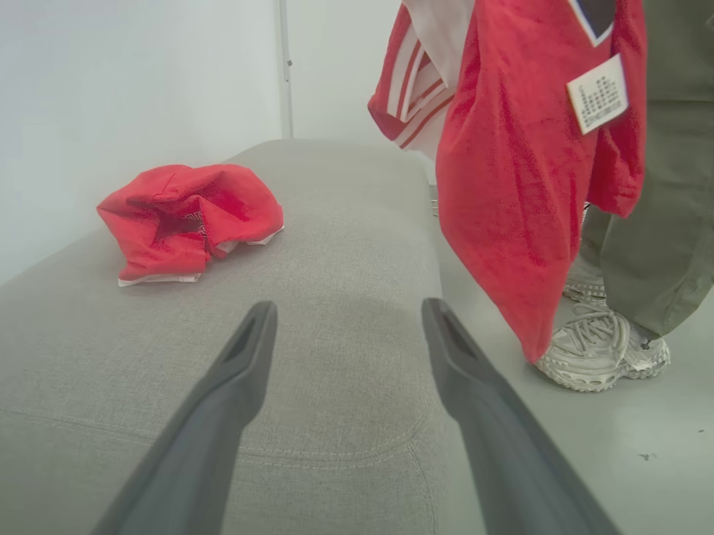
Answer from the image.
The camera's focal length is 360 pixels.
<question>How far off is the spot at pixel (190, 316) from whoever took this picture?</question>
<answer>13.7in</answer>
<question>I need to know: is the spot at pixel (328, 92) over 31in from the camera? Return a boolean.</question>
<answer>True</answer>
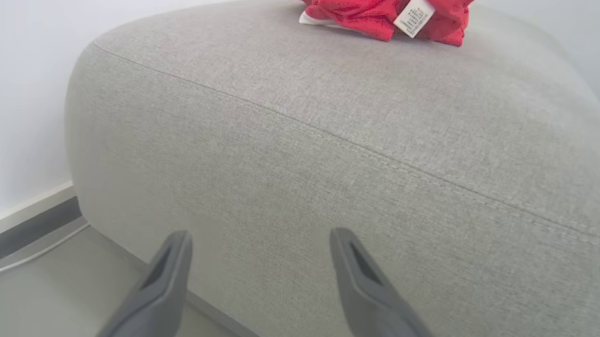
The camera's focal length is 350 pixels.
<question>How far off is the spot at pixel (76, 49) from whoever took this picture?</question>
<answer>19.3in</answer>
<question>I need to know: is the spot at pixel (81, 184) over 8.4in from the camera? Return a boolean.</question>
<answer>True</answer>
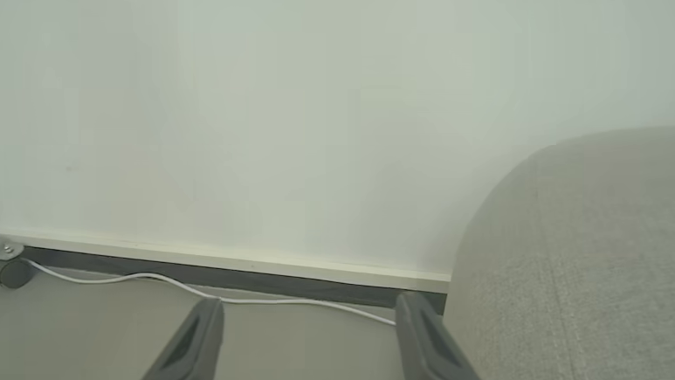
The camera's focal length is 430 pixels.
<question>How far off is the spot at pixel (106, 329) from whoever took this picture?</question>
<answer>24.7in</answer>
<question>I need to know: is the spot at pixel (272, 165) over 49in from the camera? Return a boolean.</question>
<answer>False</answer>
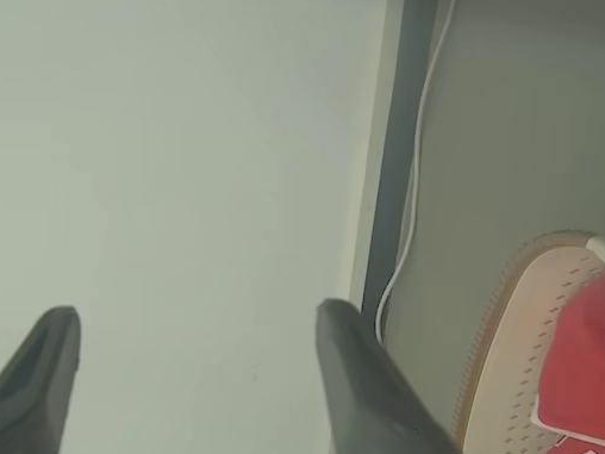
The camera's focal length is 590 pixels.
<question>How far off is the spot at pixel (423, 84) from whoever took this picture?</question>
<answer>31.5in</answer>
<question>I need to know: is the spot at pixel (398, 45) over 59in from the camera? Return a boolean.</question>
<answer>False</answer>
